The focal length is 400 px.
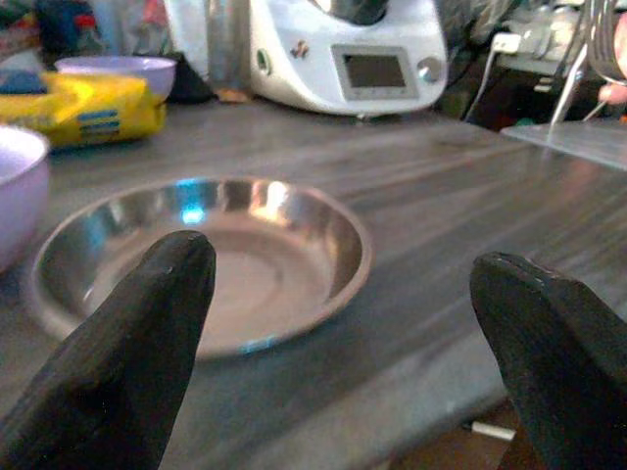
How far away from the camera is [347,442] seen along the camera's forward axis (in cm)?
14.2

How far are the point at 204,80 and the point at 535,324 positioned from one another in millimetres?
633

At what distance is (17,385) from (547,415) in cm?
17.6

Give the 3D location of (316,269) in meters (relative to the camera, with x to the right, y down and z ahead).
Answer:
(-0.001, 0.019, 0.221)

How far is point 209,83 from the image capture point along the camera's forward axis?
659 millimetres

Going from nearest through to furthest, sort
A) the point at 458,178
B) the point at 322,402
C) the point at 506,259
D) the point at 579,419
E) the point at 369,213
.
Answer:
the point at 579,419 → the point at 506,259 → the point at 322,402 → the point at 369,213 → the point at 458,178

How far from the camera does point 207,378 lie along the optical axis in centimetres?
15.9

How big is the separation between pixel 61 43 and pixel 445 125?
54.4 cm

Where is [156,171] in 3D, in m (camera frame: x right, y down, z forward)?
(-0.143, -0.056, 0.351)

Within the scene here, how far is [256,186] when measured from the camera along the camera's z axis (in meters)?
0.261

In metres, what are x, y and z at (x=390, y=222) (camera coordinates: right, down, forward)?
(0.053, -0.009, 0.292)

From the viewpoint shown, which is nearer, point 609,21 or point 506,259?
point 506,259

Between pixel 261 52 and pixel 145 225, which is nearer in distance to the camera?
pixel 145 225

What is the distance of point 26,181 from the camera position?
0.172m

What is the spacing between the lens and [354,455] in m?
0.139

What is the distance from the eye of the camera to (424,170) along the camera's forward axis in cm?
40.0

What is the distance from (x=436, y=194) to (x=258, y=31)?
0.362 meters

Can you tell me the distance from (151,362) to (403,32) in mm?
633

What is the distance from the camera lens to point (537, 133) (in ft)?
1.926

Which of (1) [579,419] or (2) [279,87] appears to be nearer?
(1) [579,419]

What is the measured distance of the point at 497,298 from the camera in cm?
8.9

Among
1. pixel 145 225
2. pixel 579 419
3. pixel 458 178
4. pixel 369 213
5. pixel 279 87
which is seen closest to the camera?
pixel 579 419

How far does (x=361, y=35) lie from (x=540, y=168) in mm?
304
